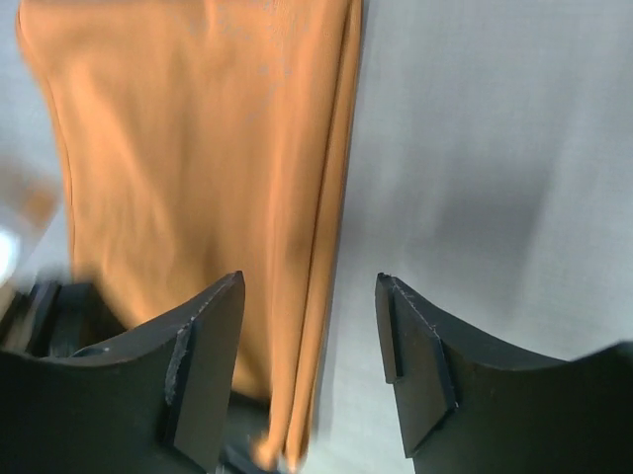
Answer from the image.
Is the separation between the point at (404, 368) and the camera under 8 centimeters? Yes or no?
no

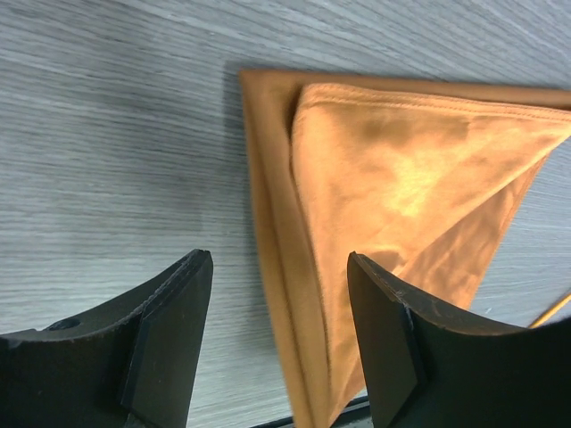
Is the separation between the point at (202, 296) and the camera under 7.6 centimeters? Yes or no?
no

